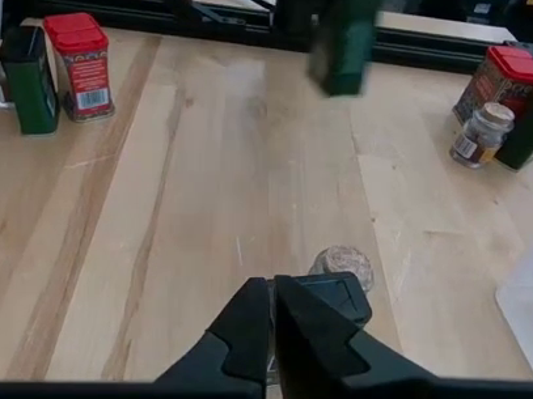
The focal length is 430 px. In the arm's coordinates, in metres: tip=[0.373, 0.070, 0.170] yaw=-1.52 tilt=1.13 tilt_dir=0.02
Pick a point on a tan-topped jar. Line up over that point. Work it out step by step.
Tan-topped jar: at (339, 260)
Spot straight below the gripper: below the picture
Offset right in the picture ≈ 0.068 m
Offset up in the picture ≈ 0.108 m
Picture right, in the arm's axes = (cos(yaw), sin(yaw)) = (cos(-1.52), sin(-1.52)) = (0.051, -0.999)
Picture up, in the arm's axes = (-sin(yaw), cos(yaw)) = (0.999, 0.051)
Move = offset right × picture right + offset up × picture up = 0.068 × (0.051, -0.999) + 0.108 × (0.999, 0.051) = (0.111, -0.062) m
Goal = tip + move = (0.373, 0.070) + (0.111, -0.062) = (0.484, 0.008) m
Length of the move = √(0.111² + (-0.062)²) = 0.127 m
Lined up before moving (within 0.02 m)? 0.127 ≥ 0.02, so no
